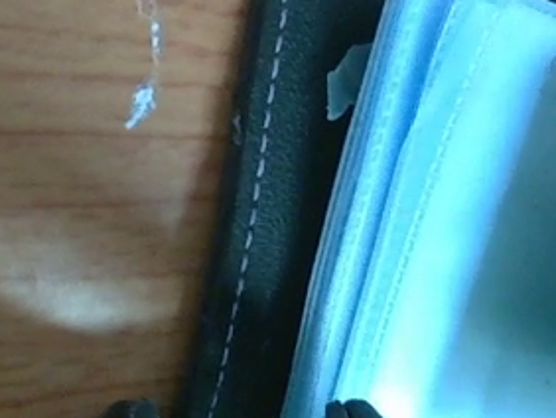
For this image, determine the depth of the point at (121, 44). [metres] No need to be exact. Just the number.

0.08

Which is more close to camera, the point at (209, 71) or the point at (541, 336)?

point at (209, 71)

please estimate depth for the point at (4, 20)
[metres] No need to be exact. Just the number.

0.07

Find out if the point at (103, 40) is farther than 0.05 m from the camera
Answer yes or no.

yes

From the viewpoint of this shot, is the point at (83, 117) under 0.038 m away? Answer yes or no.

no

Work out how far the point at (541, 336) is from the point at (209, 71). [metres] No need to be exact. Just the number.

0.06

For this image, determine the depth of the point at (499, 32). [metres] No need to be exact. Just the number.

0.09

